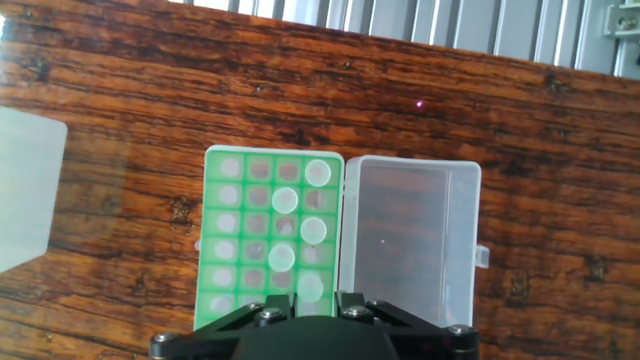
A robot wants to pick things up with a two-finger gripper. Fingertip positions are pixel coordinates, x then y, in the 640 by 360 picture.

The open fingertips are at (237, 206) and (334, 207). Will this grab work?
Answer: Yes

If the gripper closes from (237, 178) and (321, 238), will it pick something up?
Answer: No

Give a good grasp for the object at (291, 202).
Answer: [[254, 197], [317, 204]]

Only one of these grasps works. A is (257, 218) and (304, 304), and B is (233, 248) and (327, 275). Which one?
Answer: B

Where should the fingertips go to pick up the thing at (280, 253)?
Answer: [[245, 247], [317, 269]]

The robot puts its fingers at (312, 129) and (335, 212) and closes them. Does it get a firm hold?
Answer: Yes

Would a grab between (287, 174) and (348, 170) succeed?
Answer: Yes

